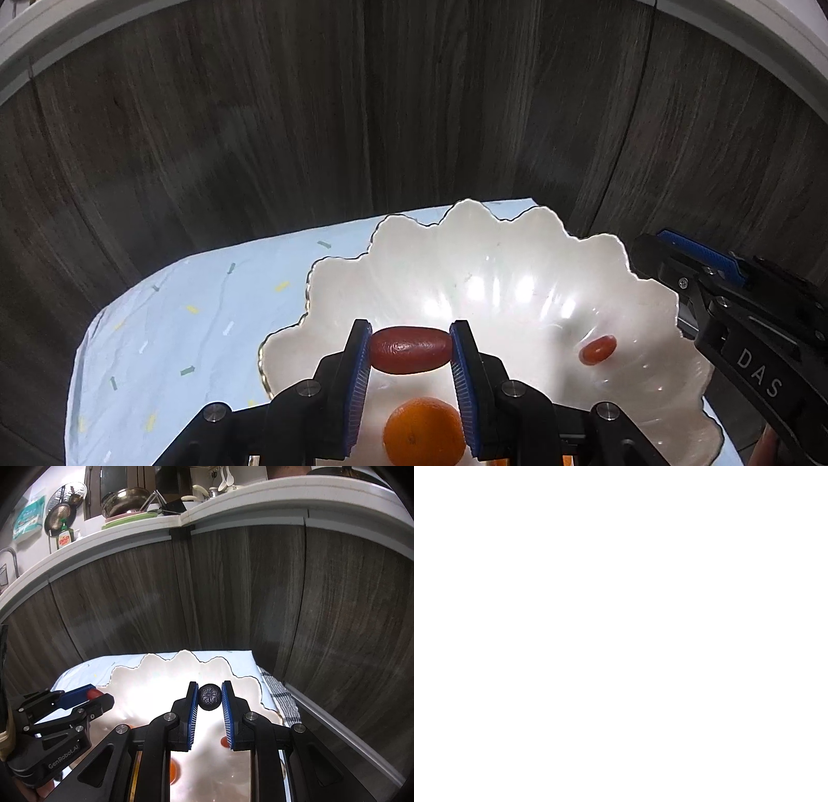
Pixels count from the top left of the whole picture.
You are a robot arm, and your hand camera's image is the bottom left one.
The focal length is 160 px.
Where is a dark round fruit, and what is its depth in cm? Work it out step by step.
Location: (209, 696)
Opposite edges: (210, 683), (210, 711)
Size in the image = 711 - 683 = 28 px
Real size ≈ 2.1 cm
Depth = focal length * real size / size in the image = 160 * 2.1 / 28 = 12.0 cm
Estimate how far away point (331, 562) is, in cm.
14.6
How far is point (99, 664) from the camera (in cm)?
35.8
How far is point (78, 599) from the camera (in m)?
0.330
